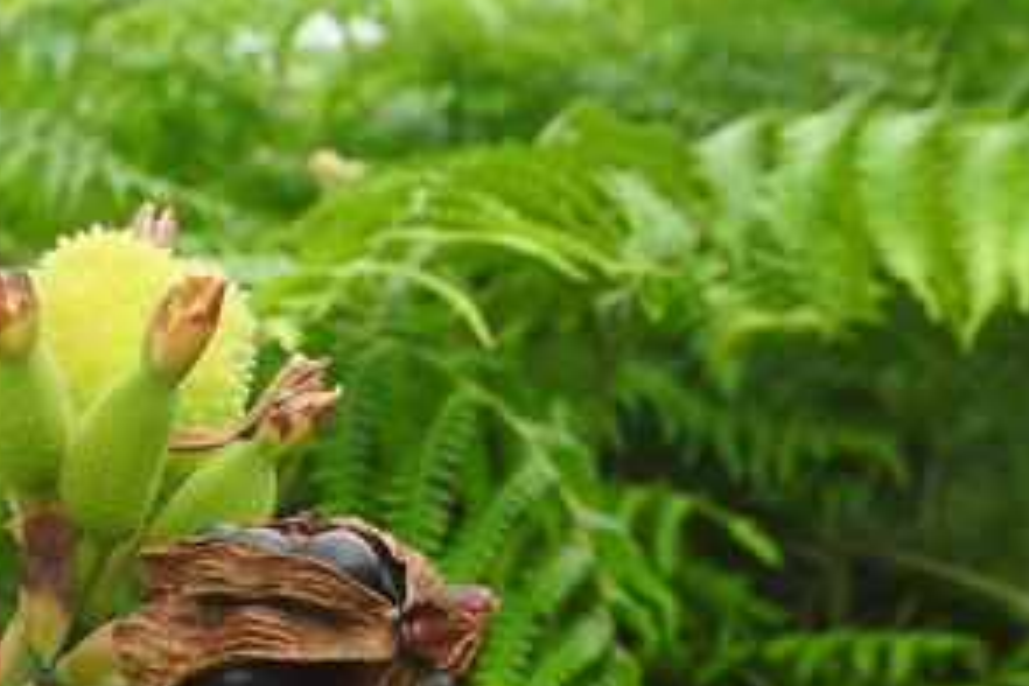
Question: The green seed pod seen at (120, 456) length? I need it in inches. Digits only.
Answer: 0.5

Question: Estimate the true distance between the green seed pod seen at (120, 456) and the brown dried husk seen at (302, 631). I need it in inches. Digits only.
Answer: 0.9

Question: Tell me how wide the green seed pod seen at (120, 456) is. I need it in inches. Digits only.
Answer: 0.3

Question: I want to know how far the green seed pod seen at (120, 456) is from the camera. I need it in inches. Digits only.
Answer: 7.7

